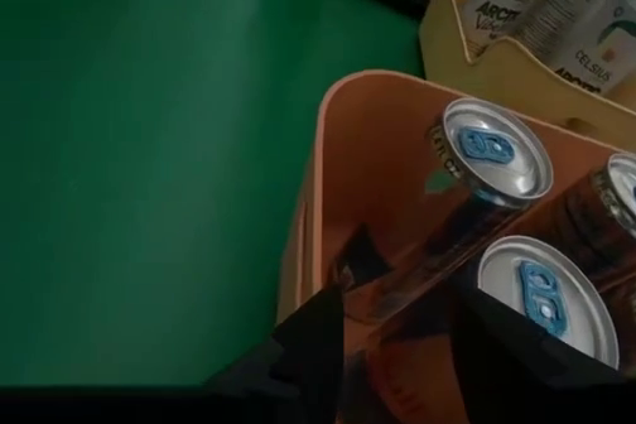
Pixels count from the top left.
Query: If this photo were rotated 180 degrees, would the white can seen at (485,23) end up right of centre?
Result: no
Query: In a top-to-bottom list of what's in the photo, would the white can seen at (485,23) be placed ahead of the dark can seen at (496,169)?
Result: yes
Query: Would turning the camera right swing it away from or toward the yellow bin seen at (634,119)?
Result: toward
